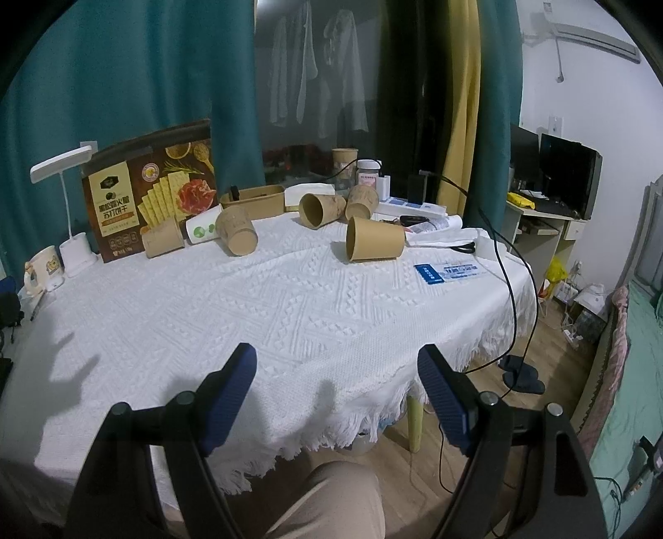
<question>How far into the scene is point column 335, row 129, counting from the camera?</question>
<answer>117.9 cm</answer>
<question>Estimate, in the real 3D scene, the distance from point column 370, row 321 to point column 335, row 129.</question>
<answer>122.2 cm</answer>
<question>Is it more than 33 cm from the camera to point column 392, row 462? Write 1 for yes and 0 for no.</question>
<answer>1</answer>
